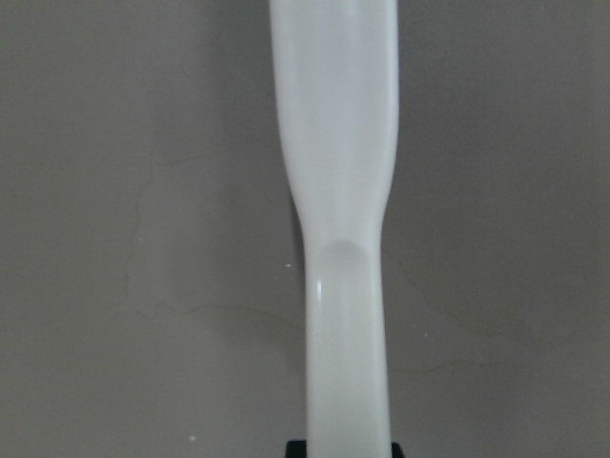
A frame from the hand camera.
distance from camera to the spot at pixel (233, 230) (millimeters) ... 226
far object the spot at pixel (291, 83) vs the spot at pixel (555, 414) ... spot at pixel (555, 414)
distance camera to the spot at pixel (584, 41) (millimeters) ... 201
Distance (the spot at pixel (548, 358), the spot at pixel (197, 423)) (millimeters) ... 184
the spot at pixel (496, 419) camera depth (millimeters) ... 221
